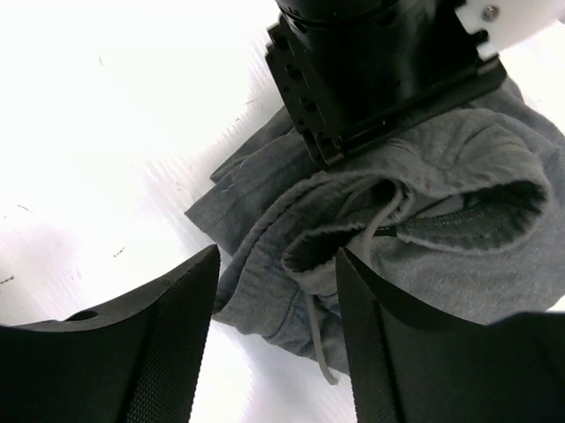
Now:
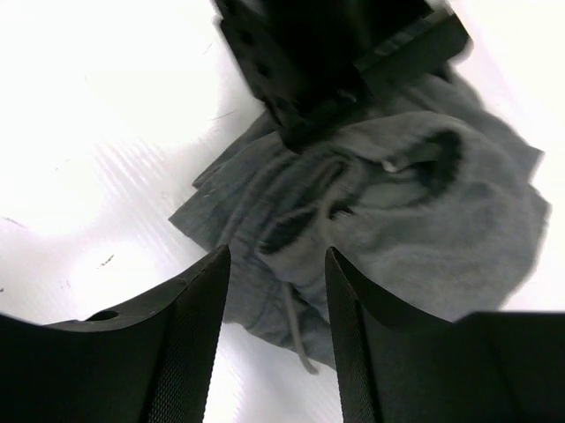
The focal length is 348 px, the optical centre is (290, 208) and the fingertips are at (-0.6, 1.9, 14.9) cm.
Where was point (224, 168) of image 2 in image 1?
[246, 163]
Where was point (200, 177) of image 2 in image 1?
[219, 170]
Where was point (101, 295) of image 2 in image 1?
[111, 286]
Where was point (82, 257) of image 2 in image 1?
[93, 248]
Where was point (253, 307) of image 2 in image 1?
[275, 317]
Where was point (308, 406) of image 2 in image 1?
[319, 410]
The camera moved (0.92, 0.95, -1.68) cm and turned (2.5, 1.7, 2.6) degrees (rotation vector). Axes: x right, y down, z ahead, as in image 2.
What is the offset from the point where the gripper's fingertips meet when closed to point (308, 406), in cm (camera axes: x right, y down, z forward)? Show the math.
Match in image 1: (319, 410)
Lens distortion: small
Corrected for the turn = (319, 410) rotated by (-2.5, -1.7, -2.6) degrees = (319, 429)
Disparity in y = 429 - 406 = 23 px
Pixels from centre = 429 - 208 = 221 px
Depth = (focal length * move down - pixels from centre * move ahead) / disparity = (348 * 0.95 - 221 * (-1.68)) / 23 = (330.6 - (-371.28)) / 23 = 701.88 / 23 = 30.5 cm
Right of the camera ~ 1.6 cm
Down from the camera ~ 17.6 cm
From the fingertips = (right, down, depth) - fingertips = (1.6, 17.6, 30.5) - (-0.6, 1.9, 14.9) = (2.2, 15.7, 15.6) cm
Would closing now pinch that exact spot? no
